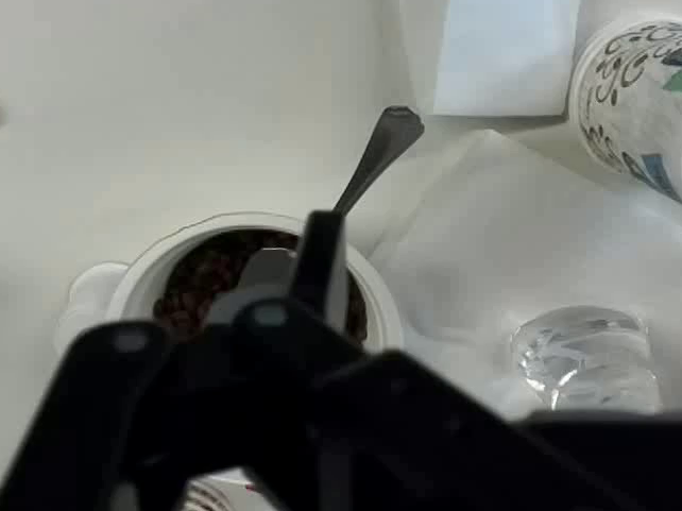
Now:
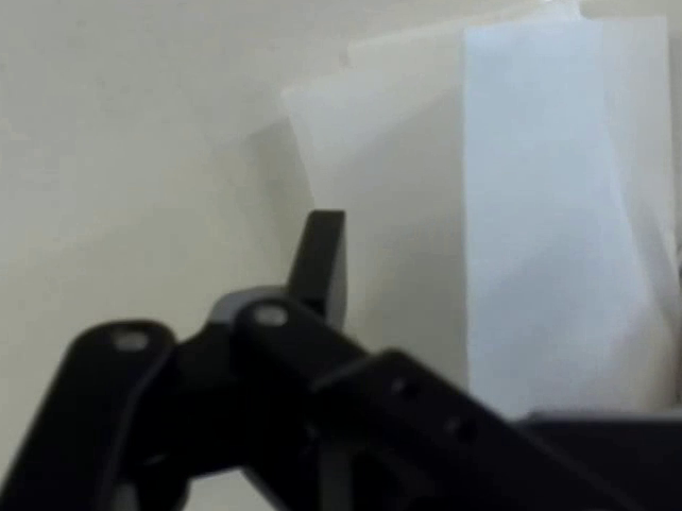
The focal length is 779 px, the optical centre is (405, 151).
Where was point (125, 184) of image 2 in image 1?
out of view
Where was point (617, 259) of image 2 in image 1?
[535, 18]
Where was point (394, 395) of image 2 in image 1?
on the gripper
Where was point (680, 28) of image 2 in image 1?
out of view
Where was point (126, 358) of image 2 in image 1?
on the gripper
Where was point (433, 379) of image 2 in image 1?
on the gripper
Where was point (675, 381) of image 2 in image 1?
[563, 100]
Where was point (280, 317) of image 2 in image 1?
on the gripper
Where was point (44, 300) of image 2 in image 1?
out of view
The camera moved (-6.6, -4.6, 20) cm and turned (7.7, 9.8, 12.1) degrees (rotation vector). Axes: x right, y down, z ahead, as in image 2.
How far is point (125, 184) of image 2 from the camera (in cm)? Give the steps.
In image 1: out of view, so can't triangulate
Depth by eye ≈ 19.4 cm
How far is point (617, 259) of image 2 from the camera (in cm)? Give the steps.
In image 1: (535, 18)
Lens distortion: small
Corrected for the turn = (535, 18) rotated by (-7.7, -9.8, -12.1) degrees = (381, 115)
Disparity in x = 381 - 617 = -236 px
Pixels from centre = 381 - 405 = -24 px
Depth = (focal length · move right - pixels from centre · move ahead) / disparity = (779 · (-6.6) - (-24) · 20) / (-236) = (-5141.4 - (-480)) / (-236) = -4661.4 / (-236) = 19.8 cm
